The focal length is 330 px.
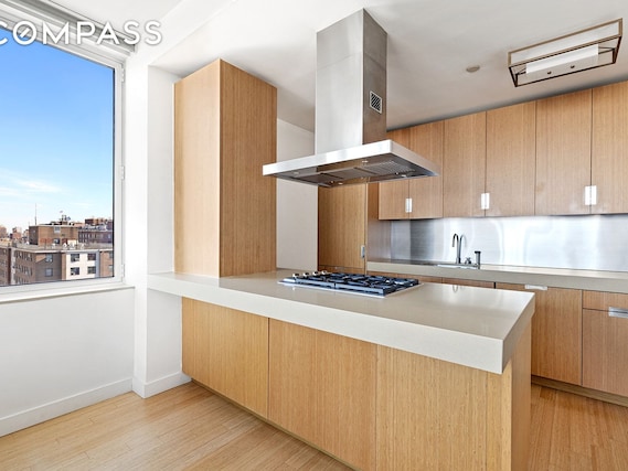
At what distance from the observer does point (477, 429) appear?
3.95 feet

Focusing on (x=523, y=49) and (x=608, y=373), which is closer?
(x=523, y=49)

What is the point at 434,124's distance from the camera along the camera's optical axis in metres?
3.43

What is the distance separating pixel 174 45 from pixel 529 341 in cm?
276

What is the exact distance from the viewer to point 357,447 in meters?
1.53

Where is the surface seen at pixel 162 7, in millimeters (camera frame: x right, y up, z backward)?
(-1000, 1513, -2173)

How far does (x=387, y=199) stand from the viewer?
3802 millimetres

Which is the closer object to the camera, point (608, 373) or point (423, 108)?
point (608, 373)

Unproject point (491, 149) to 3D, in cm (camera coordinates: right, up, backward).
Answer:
(170, 82, -310)

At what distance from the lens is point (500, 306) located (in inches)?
54.8

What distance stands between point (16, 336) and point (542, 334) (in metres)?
3.70

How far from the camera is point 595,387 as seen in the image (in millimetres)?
2371

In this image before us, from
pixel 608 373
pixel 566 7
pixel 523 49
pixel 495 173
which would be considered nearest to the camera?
pixel 566 7

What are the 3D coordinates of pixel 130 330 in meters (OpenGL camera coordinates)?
(-1.43, -0.74, -2.57)

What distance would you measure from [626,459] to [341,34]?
9.23 ft

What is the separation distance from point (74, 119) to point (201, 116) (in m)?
0.97

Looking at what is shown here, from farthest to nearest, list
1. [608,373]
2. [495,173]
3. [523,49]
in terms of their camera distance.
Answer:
[495,173] > [608,373] > [523,49]

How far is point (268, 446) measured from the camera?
187cm

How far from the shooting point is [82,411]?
7.36ft

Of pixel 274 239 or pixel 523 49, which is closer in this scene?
pixel 523 49

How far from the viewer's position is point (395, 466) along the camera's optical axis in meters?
1.42

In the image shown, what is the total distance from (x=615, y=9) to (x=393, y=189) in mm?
2277

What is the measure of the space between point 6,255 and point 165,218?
3.20 feet
